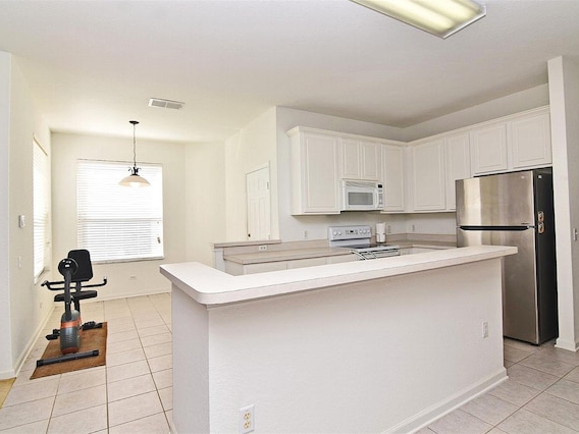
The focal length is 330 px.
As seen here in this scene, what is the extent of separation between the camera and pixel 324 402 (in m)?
1.59

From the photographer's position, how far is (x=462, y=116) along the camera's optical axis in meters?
4.44

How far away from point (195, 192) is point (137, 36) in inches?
149

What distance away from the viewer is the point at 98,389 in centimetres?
260

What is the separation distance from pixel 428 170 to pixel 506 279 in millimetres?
1762

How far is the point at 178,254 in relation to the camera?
6.13 meters

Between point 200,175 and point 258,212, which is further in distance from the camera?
point 200,175

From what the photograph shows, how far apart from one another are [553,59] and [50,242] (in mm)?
6603

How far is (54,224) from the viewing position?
5.21 meters

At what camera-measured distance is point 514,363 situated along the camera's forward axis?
2746mm

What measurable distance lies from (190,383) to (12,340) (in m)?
2.27

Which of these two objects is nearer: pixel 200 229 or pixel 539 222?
pixel 539 222

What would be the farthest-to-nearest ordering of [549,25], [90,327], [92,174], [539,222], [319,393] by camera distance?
[92,174]
[90,327]
[539,222]
[549,25]
[319,393]

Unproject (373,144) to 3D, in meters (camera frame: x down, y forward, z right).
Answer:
(-0.99, 4.47, 1.14)

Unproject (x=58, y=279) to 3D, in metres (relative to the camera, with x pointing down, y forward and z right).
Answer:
(0.96, 5.18, -3.51)

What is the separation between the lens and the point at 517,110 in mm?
3825

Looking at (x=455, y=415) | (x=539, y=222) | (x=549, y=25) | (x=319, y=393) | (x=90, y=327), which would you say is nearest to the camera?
(x=319, y=393)

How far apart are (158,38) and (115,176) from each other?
12.2 feet

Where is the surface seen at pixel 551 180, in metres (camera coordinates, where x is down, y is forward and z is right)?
(-0.36, 3.19, 2.58)

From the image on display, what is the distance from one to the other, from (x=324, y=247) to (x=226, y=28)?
2.81 meters

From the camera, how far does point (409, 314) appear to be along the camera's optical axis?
1900mm

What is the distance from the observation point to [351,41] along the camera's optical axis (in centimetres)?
263

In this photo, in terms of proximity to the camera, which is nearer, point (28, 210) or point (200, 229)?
point (28, 210)
